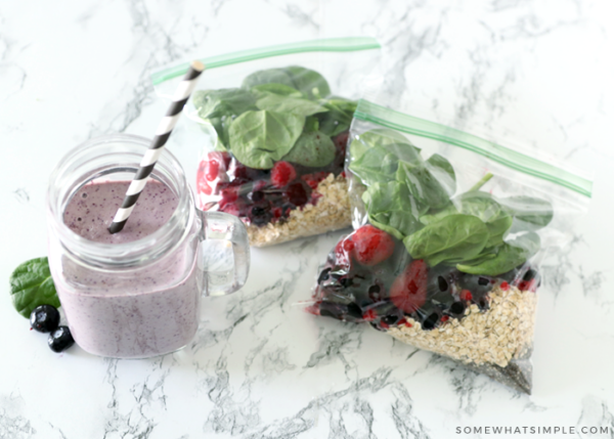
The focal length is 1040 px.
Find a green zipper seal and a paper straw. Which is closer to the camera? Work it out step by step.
Green zipper seal: pixel (471, 144), depth ≈ 72.0 cm
Paper straw: pixel (156, 145), depth ≈ 59.1 cm
Comparison: 59.1 < 72.0
Closer: paper straw
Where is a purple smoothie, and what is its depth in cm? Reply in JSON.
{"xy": [130, 291], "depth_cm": 63.6}
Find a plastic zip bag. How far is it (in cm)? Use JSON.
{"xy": [448, 239], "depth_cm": 68.5}
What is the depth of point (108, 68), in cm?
85.6
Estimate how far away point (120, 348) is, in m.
0.689
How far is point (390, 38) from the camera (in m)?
0.907
